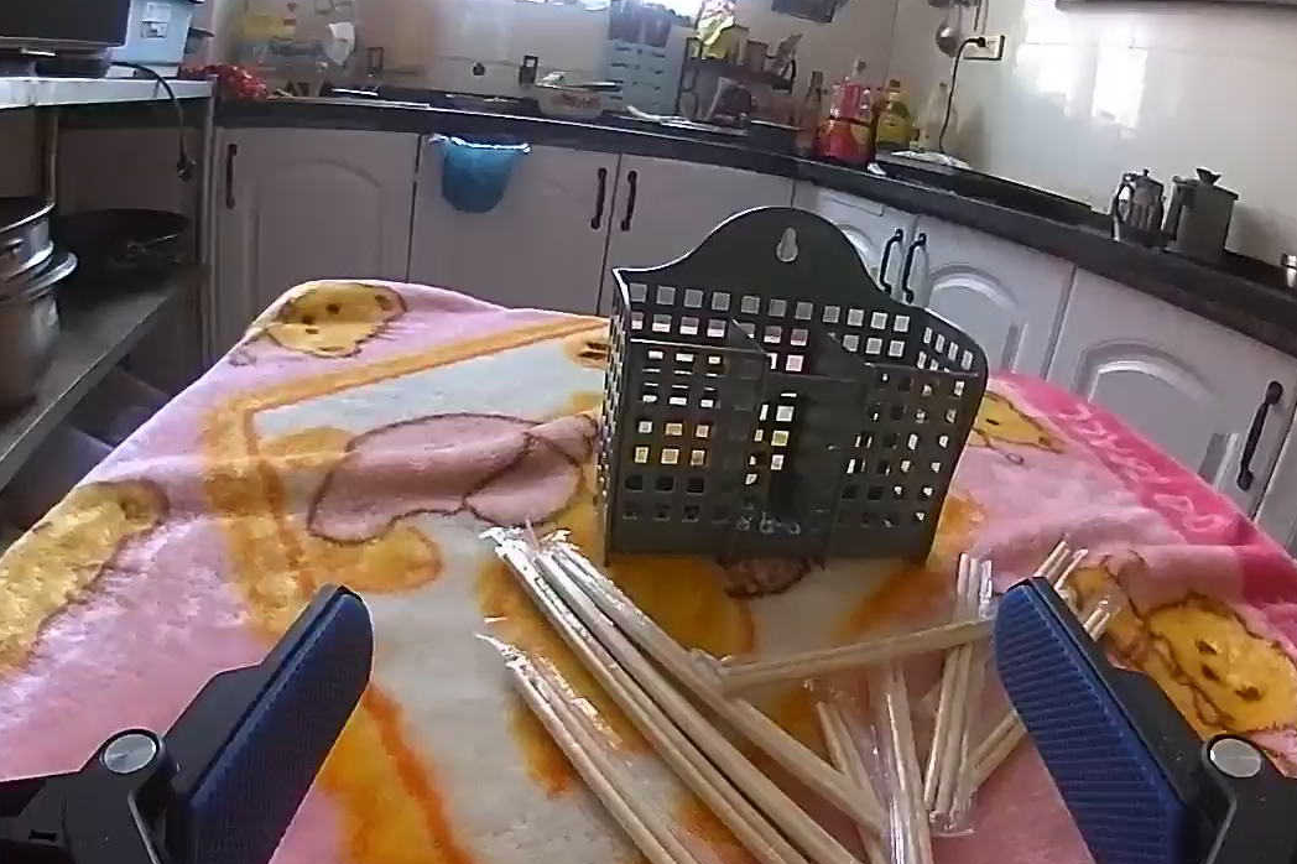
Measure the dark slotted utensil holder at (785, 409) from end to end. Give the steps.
Real size ≈ 17.4 cm
Opposite edges: (788, 557), (800, 212)
Size in pixels = sqrt((800 - 788)^2 + (557 - 212)^2) = 345 px
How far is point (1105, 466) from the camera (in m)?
0.562
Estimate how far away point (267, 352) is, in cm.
52.3
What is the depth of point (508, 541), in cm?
34.6
